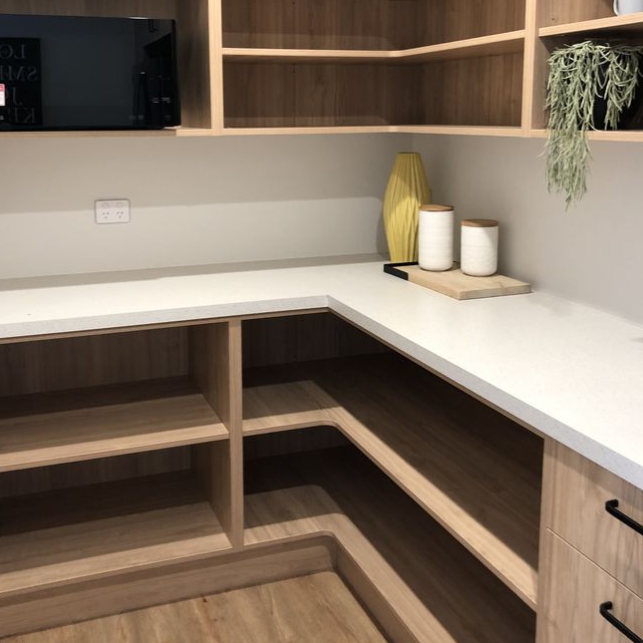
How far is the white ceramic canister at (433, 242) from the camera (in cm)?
253.7
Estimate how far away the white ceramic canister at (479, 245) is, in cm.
244.5
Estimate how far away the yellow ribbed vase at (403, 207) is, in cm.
274.6
